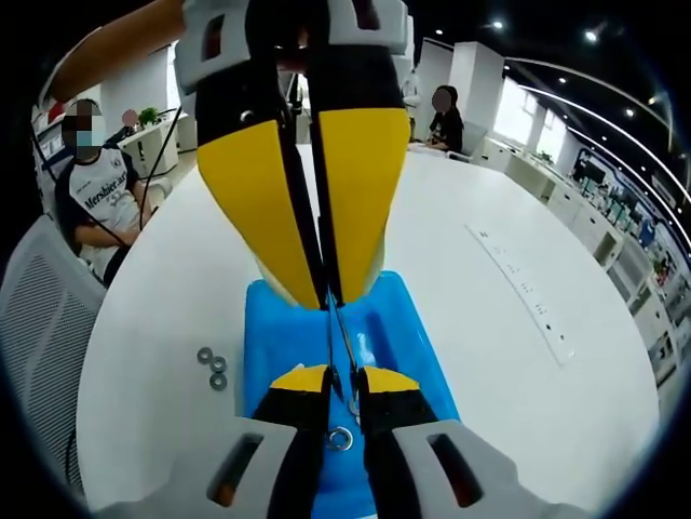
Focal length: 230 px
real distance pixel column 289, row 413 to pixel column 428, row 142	239.3 cm
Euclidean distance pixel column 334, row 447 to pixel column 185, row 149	450.1 cm
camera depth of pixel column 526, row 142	327.7 cm
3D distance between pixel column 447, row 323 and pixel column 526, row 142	556.0 cm
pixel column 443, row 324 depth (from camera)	21.7 cm
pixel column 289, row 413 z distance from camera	6.5 cm
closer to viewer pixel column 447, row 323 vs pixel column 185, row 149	Pixel column 447, row 323
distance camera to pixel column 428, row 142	193.0 cm
